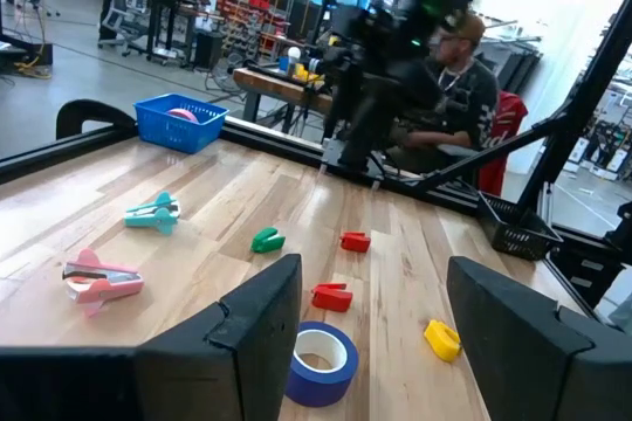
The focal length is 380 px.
[request] What is the two-direction offset between the gripper axis and the purple-blue tape roll (cm)? Count right and up as positive.
[reply] [-3.1, -15.5]
[request] Sideways move to line up with the pink staple remover, please. Give it in cm. Positive means right.
[reply] -20.8
[request] What is the projected distance from the fingertips to the purple-blue tape roll along the approach direction (cm)?
[reply] 11.8
